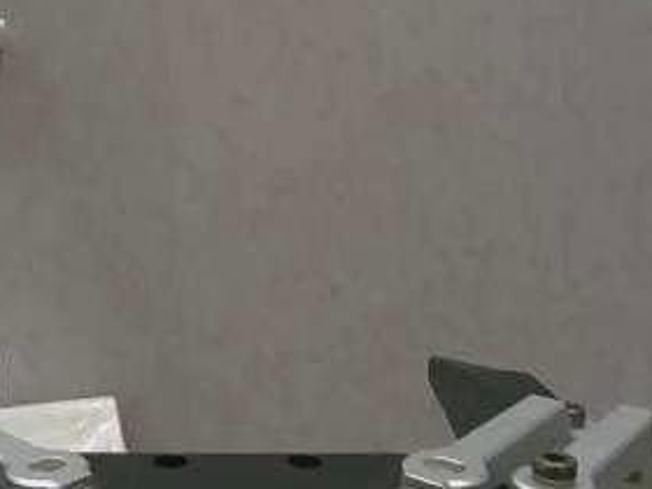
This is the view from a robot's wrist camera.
1. From this vantage point, how far off is pixel column 383, row 87? (Unit: centimetres) Number only.
102.5
2. Could you work out the distance between pixel column 646, row 236 and pixel column 492, row 289? (Unit: centimetres) Number only.
20.9
3. Order pixel column 229, row 299 and pixel column 646, row 236 by distance to the camera: which is closest?
pixel column 229, row 299
4. Can you tell me whether pixel column 492, row 289 or pixel column 52, row 94 is closer to the camera?
pixel column 52, row 94
5. How far away from the viewer does pixel column 357, row 343 sit? (Unit: centimetres) Number only.
104.2
6. How far is pixel column 52, row 94 to pixel column 625, row 266? (Unit: centimetres) Number only.
70.1
